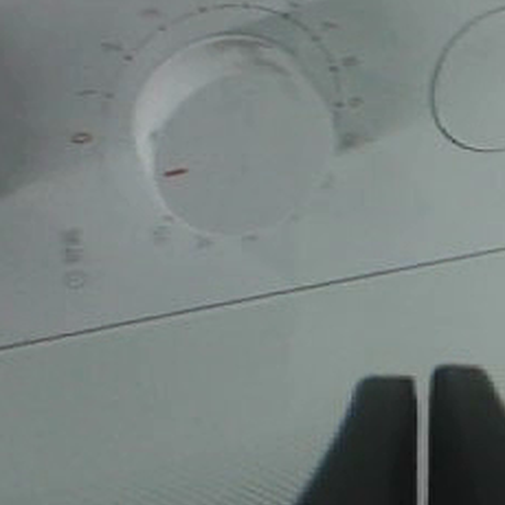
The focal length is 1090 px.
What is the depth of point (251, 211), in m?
0.215
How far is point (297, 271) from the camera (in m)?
0.247
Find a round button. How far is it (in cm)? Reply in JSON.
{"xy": [503, 73], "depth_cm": 23.9}
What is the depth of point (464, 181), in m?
0.250
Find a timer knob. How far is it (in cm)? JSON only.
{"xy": [236, 130], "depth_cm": 20.6}
